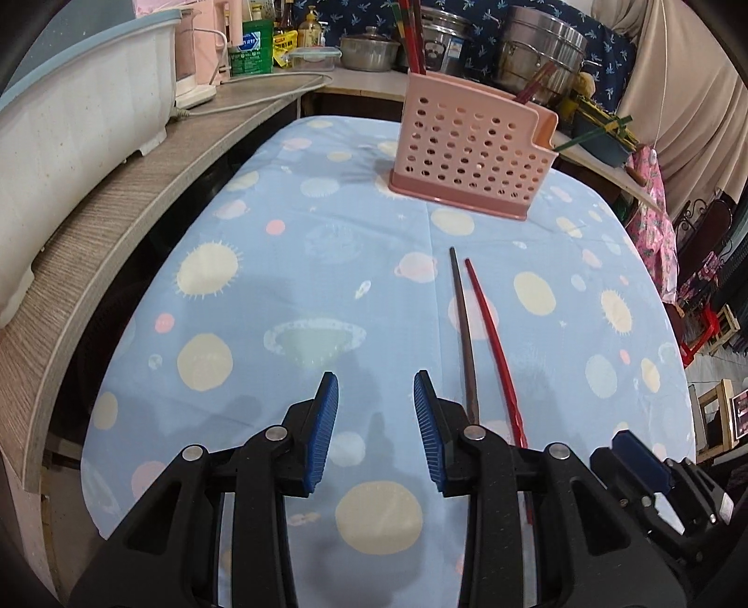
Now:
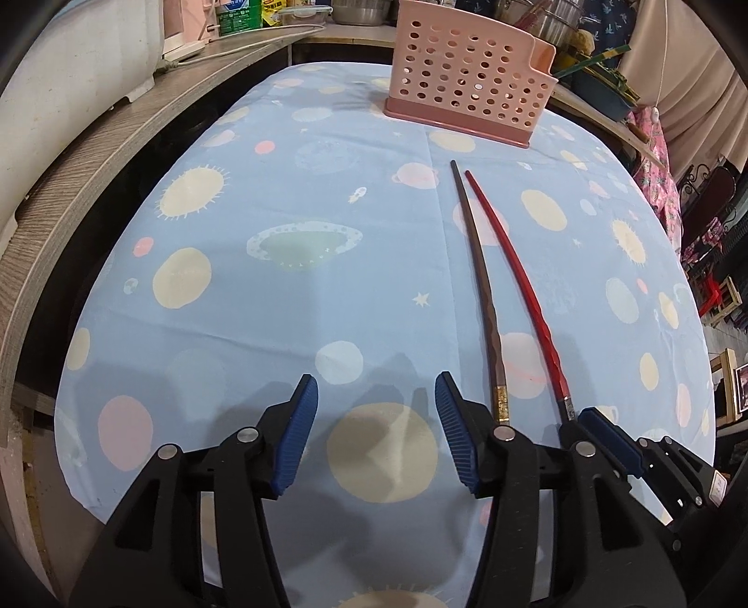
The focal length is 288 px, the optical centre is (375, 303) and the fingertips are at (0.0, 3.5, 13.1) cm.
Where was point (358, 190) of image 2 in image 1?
[363, 284]
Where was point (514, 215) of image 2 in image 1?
[505, 304]
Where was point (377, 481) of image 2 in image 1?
[373, 537]
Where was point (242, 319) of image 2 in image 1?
[262, 408]
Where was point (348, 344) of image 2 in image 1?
[354, 435]
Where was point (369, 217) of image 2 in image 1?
[372, 314]
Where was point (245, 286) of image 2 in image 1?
[263, 378]
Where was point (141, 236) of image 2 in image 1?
[161, 311]
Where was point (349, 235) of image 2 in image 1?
[354, 334]
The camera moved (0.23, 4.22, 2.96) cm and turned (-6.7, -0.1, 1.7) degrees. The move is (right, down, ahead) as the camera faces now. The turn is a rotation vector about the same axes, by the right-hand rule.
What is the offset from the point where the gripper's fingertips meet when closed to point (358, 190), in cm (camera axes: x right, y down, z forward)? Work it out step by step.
In image 1: (363, 284)
Lens distortion: too large to triangulate
Depth by eye ≈ 20.6 cm
Right of the camera ≈ -1.2 cm
Down from the camera ≈ -8.5 cm
From the fingertips = (right, down, depth) - fingertips = (-1.2, -8.5, 20.6) - (0.0, 3.5, 13.1) = (-1.2, -12.0, 7.5) cm
Between the fingers? no
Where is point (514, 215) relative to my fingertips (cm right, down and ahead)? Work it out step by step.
In image 1: (505, 304)
Lens distortion: too large to triangulate
Depth by eye ≈ 21.3 cm
Right of the camera ≈ 11.7 cm
Down from the camera ≈ -7.3 cm
From the fingertips = (right, down, depth) - fingertips = (11.7, -7.3, 21.3) - (0.0, 3.5, 13.1) = (11.7, -10.8, 8.2) cm
Between the fingers? no
